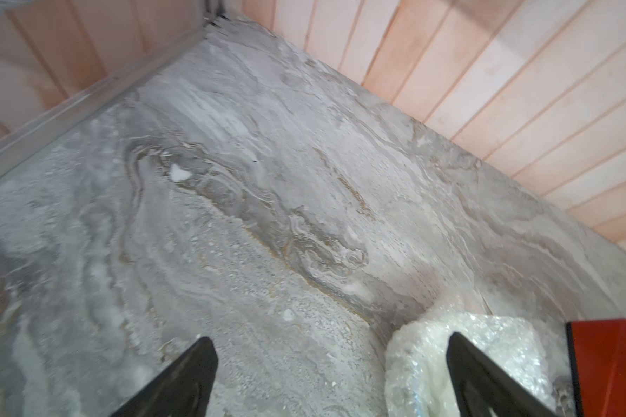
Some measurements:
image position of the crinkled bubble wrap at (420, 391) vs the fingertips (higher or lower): lower
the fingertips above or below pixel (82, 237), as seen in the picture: below
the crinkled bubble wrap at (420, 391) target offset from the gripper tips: right by 6.7 centimetres, then down by 10.6 centimetres, then forward by 3.9 centimetres
